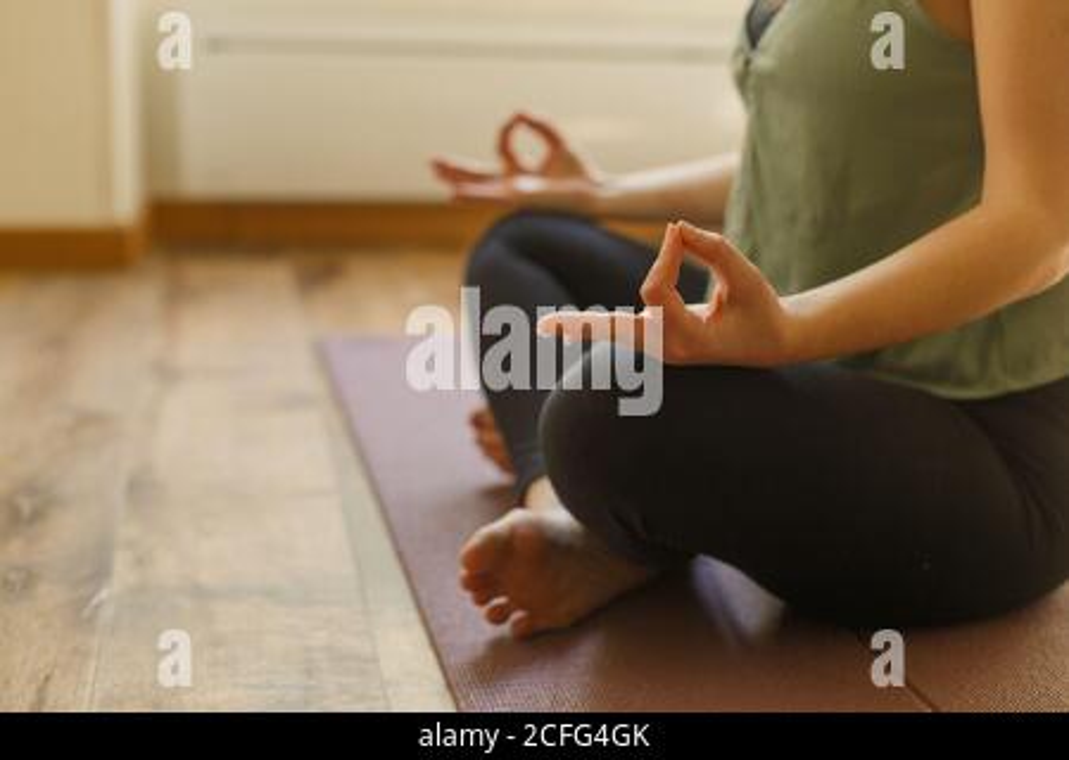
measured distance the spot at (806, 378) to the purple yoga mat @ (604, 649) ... 0.28 meters
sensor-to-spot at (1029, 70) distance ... 1.73 meters
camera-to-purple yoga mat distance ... 1.92 meters
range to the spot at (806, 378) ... 1.84 meters
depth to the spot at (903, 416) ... 1.84 meters
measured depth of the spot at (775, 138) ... 1.96 meters
